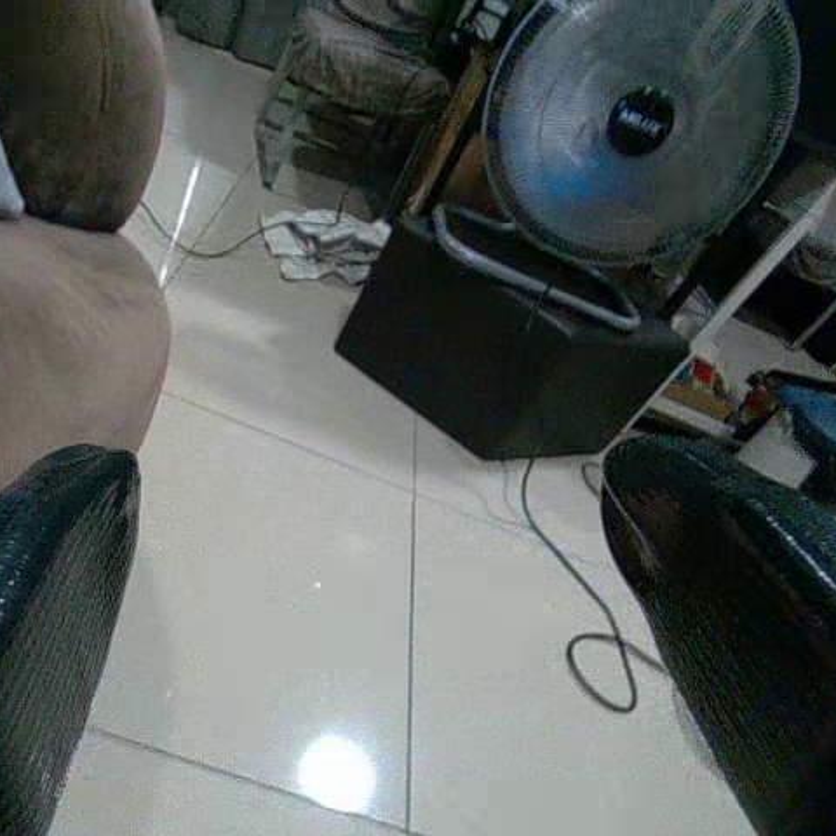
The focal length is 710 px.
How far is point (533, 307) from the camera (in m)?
1.225
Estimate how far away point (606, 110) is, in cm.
112.1
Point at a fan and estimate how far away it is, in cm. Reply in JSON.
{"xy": [634, 124], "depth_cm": 110.8}
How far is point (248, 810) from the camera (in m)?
0.768
